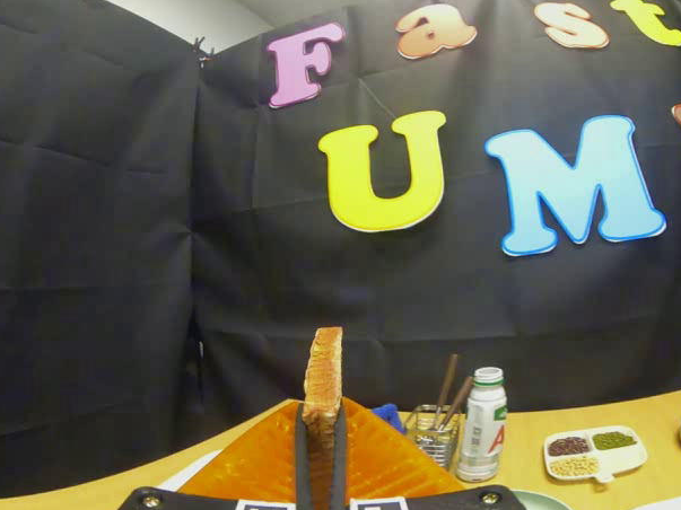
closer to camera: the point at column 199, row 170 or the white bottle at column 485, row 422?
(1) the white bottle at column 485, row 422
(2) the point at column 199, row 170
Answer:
(1)
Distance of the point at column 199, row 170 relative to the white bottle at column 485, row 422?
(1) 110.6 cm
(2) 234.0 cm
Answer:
(1)
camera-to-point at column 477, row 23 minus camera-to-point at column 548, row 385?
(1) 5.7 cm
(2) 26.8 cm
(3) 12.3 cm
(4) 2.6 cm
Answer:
(3)
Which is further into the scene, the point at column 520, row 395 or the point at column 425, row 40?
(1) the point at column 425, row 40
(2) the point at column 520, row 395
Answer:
(1)
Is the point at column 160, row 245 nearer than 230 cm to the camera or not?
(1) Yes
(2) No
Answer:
(1)
